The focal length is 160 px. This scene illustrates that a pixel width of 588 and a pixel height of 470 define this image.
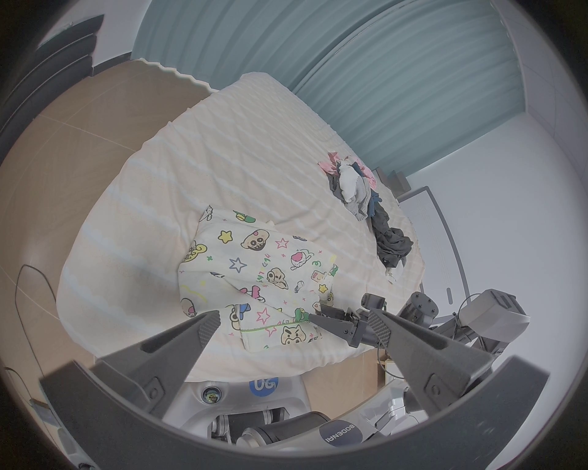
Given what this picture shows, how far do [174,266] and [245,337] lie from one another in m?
0.149

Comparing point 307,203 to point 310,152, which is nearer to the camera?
point 307,203

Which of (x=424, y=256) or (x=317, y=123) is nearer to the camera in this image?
(x=317, y=123)

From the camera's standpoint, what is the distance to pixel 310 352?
30.4cm

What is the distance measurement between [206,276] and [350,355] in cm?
46.7

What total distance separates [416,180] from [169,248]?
2.409 meters

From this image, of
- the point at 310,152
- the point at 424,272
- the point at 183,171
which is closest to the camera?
the point at 183,171

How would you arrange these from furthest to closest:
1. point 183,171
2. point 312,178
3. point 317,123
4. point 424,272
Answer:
1. point 424,272
2. point 317,123
3. point 312,178
4. point 183,171

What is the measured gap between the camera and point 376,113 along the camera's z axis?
1.186m

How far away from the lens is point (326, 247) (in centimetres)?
46.4

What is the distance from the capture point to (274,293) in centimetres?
26.1

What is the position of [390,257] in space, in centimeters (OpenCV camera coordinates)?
(46.7, 10.7, 69.0)

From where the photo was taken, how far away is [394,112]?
1.131 meters

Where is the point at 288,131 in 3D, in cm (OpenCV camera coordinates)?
(-2.1, -44.3, 60.7)

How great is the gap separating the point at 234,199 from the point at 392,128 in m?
1.822

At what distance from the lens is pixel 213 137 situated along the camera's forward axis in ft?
1.126

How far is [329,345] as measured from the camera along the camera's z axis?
343 mm

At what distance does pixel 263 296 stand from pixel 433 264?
68.15 inches

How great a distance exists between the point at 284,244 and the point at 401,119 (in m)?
1.833

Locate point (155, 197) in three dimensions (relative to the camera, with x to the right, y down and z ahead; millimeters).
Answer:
(-234, -65, 213)

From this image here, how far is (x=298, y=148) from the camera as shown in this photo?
23.54 inches

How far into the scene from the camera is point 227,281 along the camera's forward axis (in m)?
0.217

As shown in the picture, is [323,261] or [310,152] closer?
[323,261]
